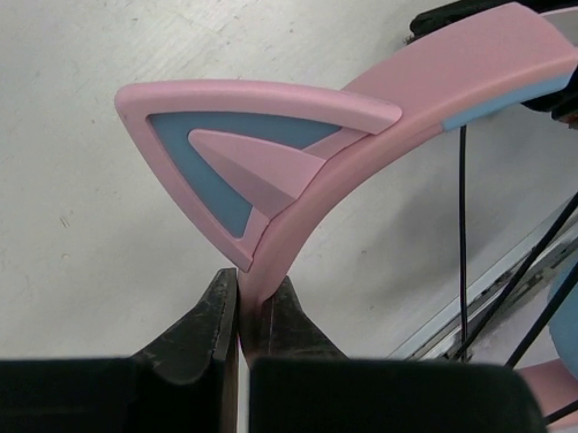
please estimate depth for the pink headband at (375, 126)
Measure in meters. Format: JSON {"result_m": 0.089}
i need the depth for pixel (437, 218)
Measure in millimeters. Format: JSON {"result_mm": 290}
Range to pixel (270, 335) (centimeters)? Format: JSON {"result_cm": 9.1}
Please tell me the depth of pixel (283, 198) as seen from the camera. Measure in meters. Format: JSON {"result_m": 0.103}
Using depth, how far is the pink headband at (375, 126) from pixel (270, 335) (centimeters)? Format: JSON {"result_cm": 4.6}
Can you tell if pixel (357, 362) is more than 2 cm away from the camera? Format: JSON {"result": true}
